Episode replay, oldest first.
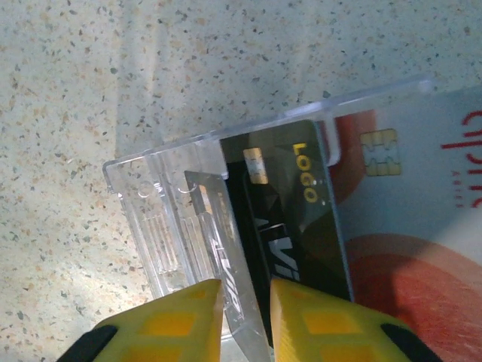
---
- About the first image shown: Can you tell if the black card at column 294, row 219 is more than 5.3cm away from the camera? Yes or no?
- yes
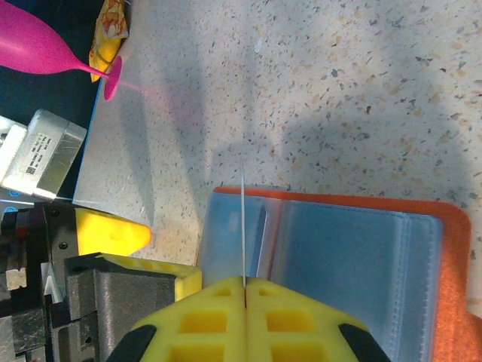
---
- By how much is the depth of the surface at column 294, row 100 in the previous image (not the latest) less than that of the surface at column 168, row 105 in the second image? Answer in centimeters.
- 13.5cm
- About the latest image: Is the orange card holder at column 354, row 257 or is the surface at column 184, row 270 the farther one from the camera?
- the surface at column 184, row 270
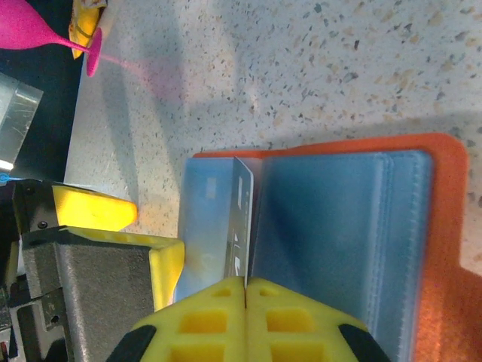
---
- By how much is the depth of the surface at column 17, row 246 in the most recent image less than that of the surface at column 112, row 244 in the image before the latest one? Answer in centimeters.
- 7.8cm
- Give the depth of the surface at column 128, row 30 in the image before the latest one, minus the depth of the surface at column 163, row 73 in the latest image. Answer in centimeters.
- 22.8cm
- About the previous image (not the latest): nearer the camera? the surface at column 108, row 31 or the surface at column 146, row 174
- the surface at column 146, row 174
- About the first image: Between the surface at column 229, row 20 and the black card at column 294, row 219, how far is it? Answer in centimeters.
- ~11.5cm
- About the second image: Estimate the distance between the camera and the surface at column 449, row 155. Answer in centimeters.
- ~10.1cm
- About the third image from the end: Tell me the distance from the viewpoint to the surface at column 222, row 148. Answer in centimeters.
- ~9.8cm
